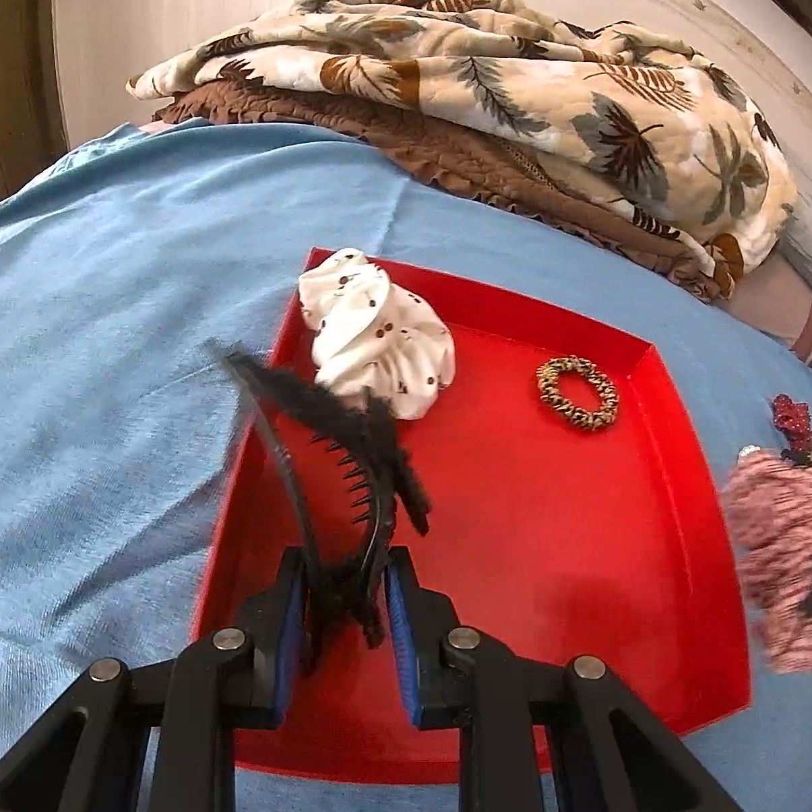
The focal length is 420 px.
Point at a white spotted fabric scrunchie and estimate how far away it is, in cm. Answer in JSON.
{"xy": [378, 339], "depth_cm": 16.4}
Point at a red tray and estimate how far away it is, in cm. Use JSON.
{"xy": [569, 542], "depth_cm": 16.4}
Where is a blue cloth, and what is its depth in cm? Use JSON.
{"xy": [19, 463], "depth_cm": 14.8}
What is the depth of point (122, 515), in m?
0.146
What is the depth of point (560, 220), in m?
0.390
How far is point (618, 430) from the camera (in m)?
0.209
